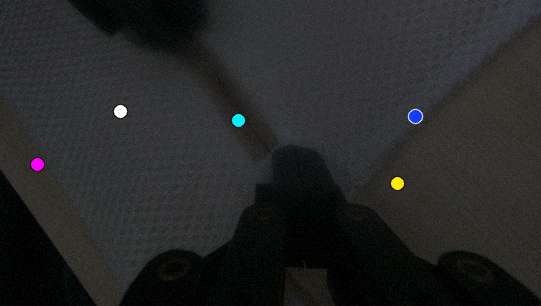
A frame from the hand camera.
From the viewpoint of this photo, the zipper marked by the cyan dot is 11.7 cm away.
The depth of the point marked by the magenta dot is 13.0 cm.
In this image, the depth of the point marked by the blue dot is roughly 10.7 cm.
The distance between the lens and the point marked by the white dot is 12.5 cm.
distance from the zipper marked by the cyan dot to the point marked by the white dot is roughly 5.5 cm
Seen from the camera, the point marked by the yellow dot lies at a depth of 10.7 cm.
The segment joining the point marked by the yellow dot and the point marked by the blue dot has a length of 2.7 cm.
